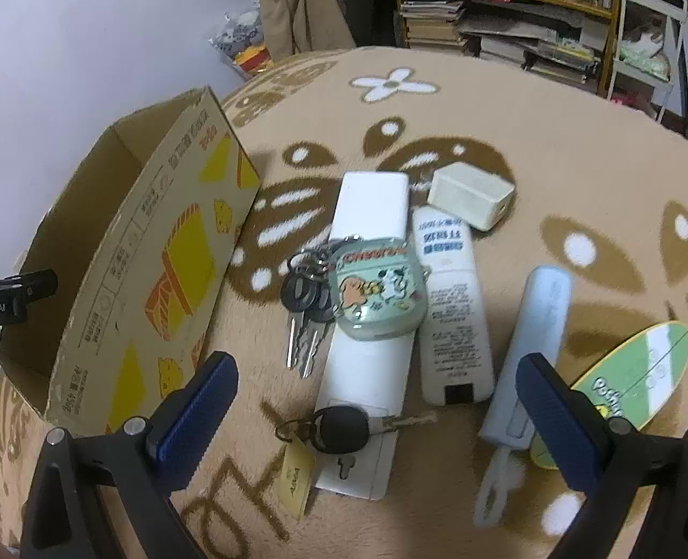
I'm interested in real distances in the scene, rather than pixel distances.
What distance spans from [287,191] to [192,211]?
0.100 meters

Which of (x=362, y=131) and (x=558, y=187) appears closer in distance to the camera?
(x=558, y=187)

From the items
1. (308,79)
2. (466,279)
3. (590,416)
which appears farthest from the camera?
(308,79)

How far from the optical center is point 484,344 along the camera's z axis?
173 mm

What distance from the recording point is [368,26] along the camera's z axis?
0.938 meters

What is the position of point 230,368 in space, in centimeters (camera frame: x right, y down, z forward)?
(-3.8, 3.0, 10.4)

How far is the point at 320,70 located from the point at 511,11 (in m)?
0.756

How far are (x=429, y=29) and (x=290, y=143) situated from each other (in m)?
0.869

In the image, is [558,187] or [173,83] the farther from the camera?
[173,83]

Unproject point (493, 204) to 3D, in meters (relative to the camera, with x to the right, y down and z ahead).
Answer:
(0.093, -0.047, 0.188)

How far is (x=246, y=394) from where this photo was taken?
0.678 feet

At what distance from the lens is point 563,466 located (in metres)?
0.062

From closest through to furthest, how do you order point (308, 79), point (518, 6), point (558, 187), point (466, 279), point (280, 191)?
point (466, 279) < point (558, 187) < point (280, 191) < point (308, 79) < point (518, 6)

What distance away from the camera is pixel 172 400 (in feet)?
0.258

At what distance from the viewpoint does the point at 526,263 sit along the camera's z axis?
200mm

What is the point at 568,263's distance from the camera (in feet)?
0.624

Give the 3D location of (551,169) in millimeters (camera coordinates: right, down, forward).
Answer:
(175, -93, 230)

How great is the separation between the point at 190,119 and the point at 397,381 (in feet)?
0.691

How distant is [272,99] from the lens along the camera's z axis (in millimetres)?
414

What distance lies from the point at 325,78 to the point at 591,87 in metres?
0.884

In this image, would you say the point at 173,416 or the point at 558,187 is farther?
the point at 558,187

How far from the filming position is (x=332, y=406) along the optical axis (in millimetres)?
170

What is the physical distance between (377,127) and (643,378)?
1.014 ft
